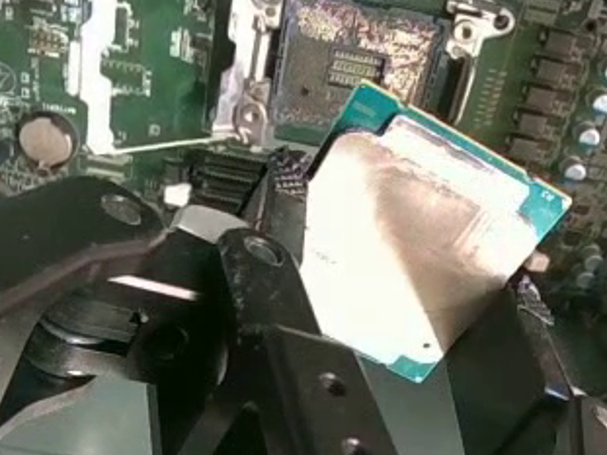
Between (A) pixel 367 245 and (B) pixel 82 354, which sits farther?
(A) pixel 367 245

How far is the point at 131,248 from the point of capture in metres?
0.100

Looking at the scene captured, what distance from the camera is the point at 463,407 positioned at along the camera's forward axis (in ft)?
0.458

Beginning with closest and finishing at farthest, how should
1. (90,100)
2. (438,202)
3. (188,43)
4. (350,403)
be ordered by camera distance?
1. (350,403)
2. (438,202)
3. (90,100)
4. (188,43)

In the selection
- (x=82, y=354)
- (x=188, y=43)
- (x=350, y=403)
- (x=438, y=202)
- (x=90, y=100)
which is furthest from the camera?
(x=188, y=43)

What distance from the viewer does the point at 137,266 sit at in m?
0.104

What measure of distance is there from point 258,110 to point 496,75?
0.089 metres

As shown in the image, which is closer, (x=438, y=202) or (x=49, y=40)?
(x=438, y=202)

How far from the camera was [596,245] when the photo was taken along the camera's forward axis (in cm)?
32.3

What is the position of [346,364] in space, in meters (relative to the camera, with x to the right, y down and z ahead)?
(0.005, 0.016, 0.090)

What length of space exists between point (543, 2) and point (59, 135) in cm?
18.7

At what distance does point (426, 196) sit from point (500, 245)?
0.67 inches

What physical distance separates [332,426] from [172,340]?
1.49 inches

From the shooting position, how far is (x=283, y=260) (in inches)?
4.43

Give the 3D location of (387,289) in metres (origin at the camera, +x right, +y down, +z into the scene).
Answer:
(0.016, 0.012, 0.146)

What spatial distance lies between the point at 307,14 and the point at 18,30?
106 millimetres

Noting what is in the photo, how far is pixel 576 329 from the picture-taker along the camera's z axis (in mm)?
335

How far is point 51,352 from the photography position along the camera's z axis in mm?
103

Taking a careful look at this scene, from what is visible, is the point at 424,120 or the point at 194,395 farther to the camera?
the point at 424,120

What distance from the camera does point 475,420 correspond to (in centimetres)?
13.4

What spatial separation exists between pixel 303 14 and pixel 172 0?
0.154 ft

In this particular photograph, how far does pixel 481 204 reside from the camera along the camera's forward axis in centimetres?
13.9

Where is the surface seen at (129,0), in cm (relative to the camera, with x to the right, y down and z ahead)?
(-6.1, -8.0, 28.7)
